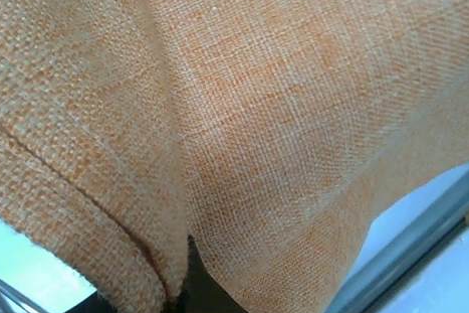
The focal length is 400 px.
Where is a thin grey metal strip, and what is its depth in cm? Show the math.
Position in the image: (363, 289)
Endpoints: (407, 227), (428, 250)
Span in pixels = √((428 - 407)² + (250 - 227)²) = 31 px
Physical span ≈ 3.5 cm
Depth = focal length · physical span / span in pixels = 400 · 3.5 / 31 = 45.2 cm
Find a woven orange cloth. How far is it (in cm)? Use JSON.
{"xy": [249, 102], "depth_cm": 18.8}
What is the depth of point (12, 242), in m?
0.385
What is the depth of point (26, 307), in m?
0.380
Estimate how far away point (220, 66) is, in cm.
18.4
